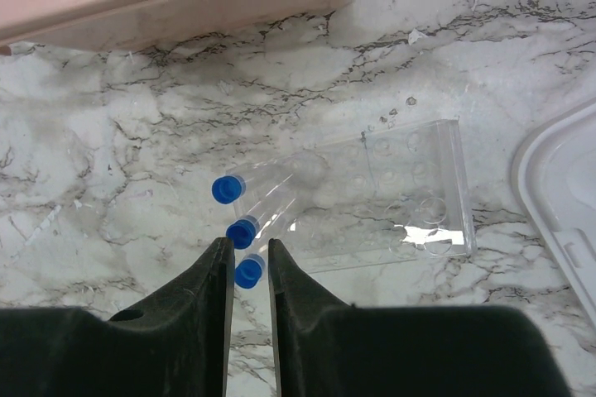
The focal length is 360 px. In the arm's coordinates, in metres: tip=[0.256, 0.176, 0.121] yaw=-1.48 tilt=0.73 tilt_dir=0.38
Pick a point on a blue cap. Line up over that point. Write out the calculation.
Blue cap: pixel (228, 186)
Spot straight below the gripper: (294, 201)
Gap right in the image ≈ -0.015 m
Gap up in the image ≈ 0.022 m
Image right, in the arm's axes = (cos(yaw), sin(yaw)) = (cos(-1.48), sin(-1.48)) = (0.091, -0.996)
Image up, in the arm's axes = (-sin(yaw), cos(yaw)) = (0.996, 0.091)
Move = gap right × image right + gap up × image up = -0.015 × (0.091, -0.996) + 0.022 × (0.996, 0.091) = (0.021, 0.017) m
Goal = tip + move = (0.256, 0.176) + (0.021, 0.017) = (0.277, 0.193) m
Length of the move = √(0.021² + 0.017²) = 0.027 m
Lined up already (within 0.02 m)? 0.027 ≥ 0.02, so no
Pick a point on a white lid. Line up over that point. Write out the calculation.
White lid: pixel (561, 167)
Spot straight below the gripper: (294, 201)
Gap right in the image ≈ 0.151 m
Gap up in the image ≈ 0.026 m
Image right, in the arm's axes = (cos(yaw), sin(yaw)) = (cos(-1.48), sin(-1.48)) = (0.091, -0.996)
Image up, in the arm's axes = (-sin(yaw), cos(yaw)) = (0.996, 0.091)
Move = gap right × image right + gap up × image up = 0.151 × (0.091, -0.996) + 0.026 × (0.996, 0.091) = (0.040, -0.148) m
Goal = tip + move = (0.256, 0.176) + (0.040, -0.148) = (0.296, 0.028) m
Length of the move = √(0.040² + (-0.148)²) = 0.153 m
Lined up already (within 0.02 m)? 0.153 ≥ 0.02, so no
